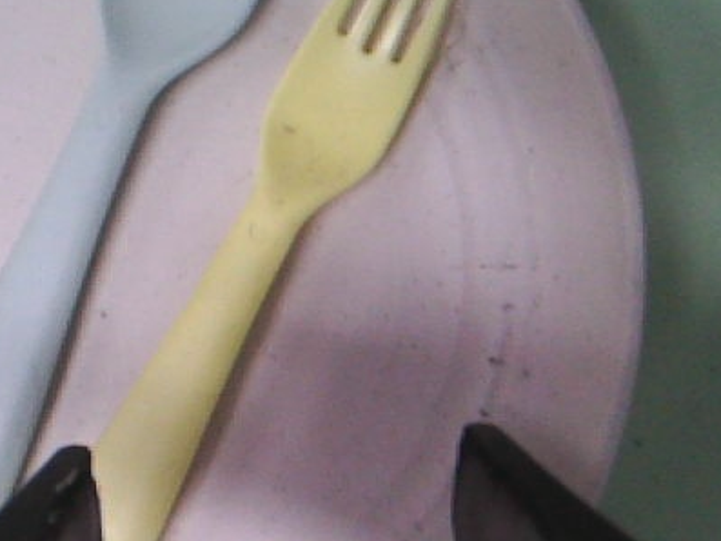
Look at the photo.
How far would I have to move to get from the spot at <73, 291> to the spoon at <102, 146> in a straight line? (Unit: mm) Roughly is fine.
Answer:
30mm
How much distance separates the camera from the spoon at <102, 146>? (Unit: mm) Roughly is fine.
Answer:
176mm
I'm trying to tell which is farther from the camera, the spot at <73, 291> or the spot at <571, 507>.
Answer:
the spot at <73, 291>
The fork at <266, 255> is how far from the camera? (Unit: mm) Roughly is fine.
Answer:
174mm
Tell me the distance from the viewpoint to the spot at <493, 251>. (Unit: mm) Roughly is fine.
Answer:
177mm
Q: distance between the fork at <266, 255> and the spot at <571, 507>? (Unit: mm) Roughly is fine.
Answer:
94mm
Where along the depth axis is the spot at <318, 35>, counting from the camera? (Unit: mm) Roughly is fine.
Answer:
177mm
